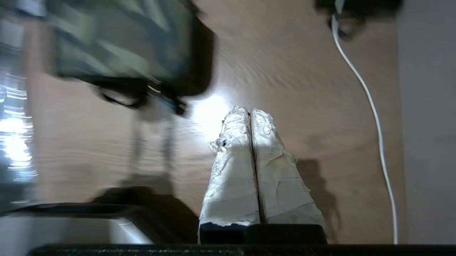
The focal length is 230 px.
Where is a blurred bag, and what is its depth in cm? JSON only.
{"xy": [120, 43], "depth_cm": 47.7}
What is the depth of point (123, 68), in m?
0.478
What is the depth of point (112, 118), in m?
0.655
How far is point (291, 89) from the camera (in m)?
0.619
